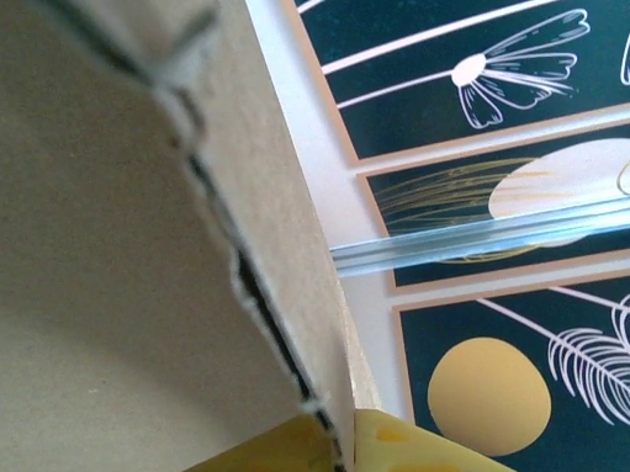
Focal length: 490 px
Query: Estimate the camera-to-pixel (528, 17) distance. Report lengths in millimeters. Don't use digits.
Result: Four hundred eighteen millimetres.
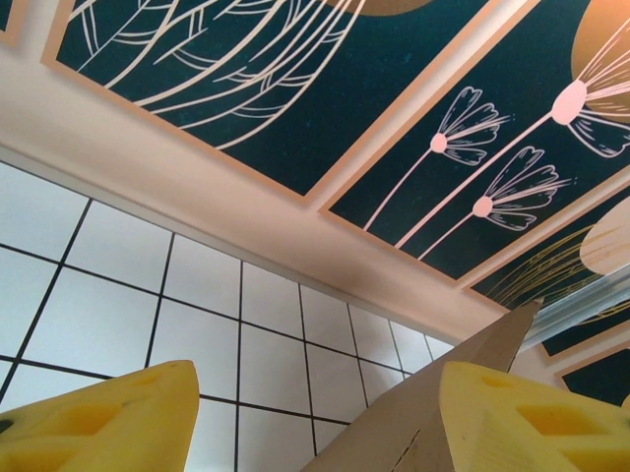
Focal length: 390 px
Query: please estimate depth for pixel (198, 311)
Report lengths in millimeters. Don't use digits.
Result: Four hundred forty-three millimetres.
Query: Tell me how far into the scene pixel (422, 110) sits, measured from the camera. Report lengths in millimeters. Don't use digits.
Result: Four hundred fifty-six millimetres.
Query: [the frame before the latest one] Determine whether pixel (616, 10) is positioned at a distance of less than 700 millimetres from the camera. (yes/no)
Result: Yes.
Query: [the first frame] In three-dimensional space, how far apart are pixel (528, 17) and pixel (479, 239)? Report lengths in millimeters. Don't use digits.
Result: Four hundred forty-four millimetres.
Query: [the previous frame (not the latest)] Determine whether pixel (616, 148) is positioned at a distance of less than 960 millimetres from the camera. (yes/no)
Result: Yes.
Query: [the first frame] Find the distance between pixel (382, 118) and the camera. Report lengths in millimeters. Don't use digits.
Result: Five hundred thirty-four millimetres.
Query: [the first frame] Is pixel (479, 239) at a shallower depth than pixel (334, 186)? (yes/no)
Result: No.
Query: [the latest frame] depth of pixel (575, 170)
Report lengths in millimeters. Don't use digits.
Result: Five hundred forty-eight millimetres.
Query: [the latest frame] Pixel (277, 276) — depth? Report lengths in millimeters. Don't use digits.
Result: Five hundred seventy millimetres.
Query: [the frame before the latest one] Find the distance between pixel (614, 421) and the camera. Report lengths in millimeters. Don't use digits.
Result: Six hundred sixty-two millimetres.
